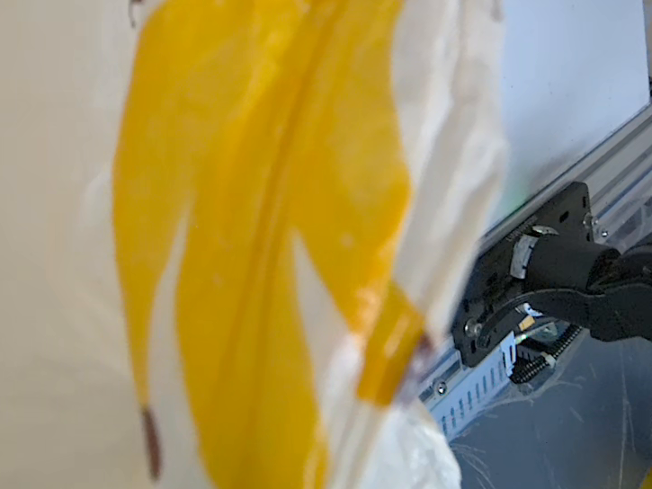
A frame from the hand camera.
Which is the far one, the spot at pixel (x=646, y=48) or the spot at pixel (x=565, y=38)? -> The spot at pixel (x=646, y=48)
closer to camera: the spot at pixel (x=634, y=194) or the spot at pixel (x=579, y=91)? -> The spot at pixel (x=579, y=91)
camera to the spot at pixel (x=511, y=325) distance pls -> 0.548 m
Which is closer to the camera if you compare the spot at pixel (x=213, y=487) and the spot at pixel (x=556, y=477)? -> The spot at pixel (x=213, y=487)
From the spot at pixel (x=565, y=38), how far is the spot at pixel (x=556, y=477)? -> 0.388 m
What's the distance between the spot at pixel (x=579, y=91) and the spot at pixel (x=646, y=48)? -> 0.133 m
